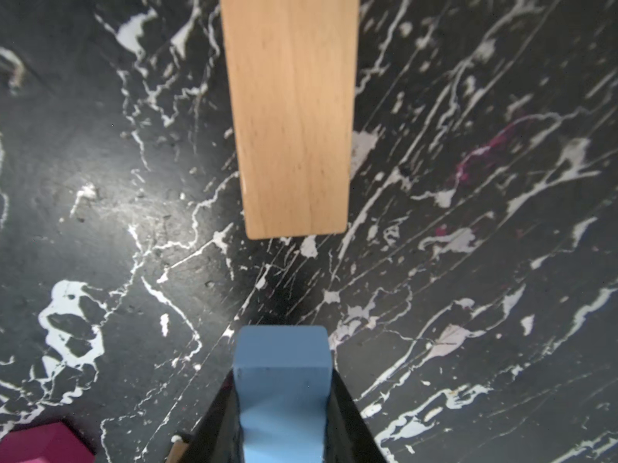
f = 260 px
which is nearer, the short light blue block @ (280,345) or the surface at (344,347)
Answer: short light blue block @ (280,345)
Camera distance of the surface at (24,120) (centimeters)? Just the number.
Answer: 6.6
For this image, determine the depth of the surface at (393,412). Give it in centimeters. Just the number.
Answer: 14.1
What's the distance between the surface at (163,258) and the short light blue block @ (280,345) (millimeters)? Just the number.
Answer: 50
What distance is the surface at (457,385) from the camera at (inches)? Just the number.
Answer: 5.4
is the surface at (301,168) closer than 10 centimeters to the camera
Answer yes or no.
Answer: Yes.
